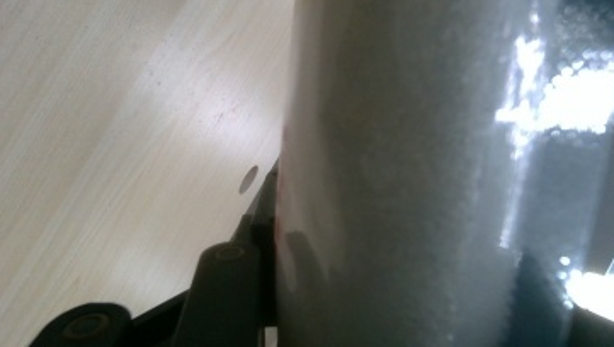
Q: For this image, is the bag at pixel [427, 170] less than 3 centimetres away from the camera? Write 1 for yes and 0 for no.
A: 0
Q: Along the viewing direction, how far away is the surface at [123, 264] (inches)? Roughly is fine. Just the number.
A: 14
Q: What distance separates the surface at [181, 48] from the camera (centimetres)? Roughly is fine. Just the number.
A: 27
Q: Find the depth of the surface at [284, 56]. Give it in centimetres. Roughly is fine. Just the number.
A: 46
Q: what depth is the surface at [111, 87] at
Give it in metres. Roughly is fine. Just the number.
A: 0.23
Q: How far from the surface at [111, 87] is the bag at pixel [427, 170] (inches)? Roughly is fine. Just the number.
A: 9
